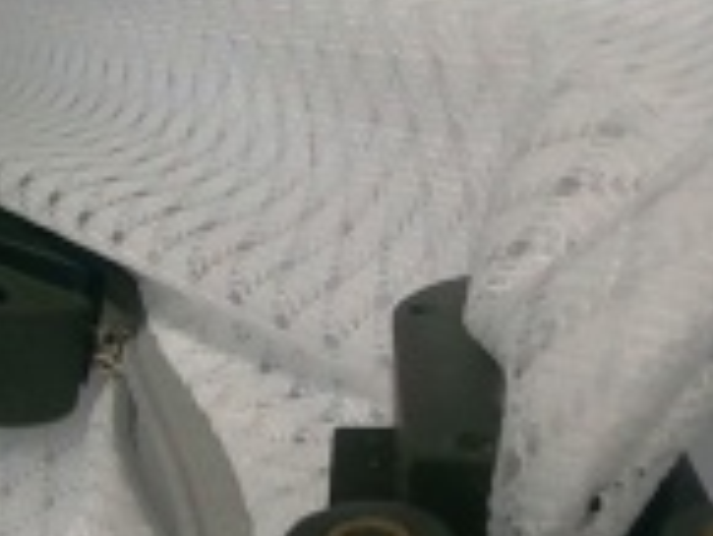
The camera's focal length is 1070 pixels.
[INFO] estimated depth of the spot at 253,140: 18.3cm
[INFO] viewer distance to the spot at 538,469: 8.2cm
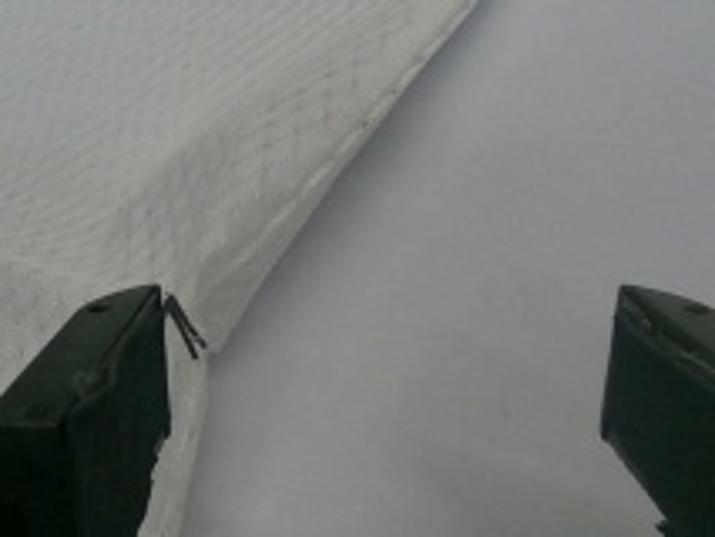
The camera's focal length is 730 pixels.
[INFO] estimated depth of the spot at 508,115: 20.2cm
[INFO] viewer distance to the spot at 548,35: 21.6cm
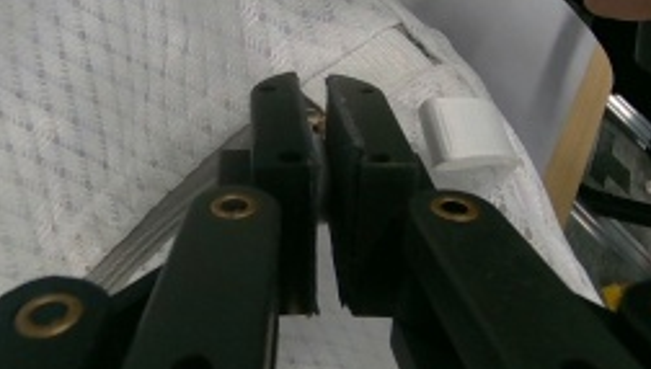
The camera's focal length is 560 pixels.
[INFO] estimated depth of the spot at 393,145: 8.7cm
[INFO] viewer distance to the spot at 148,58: 15.8cm
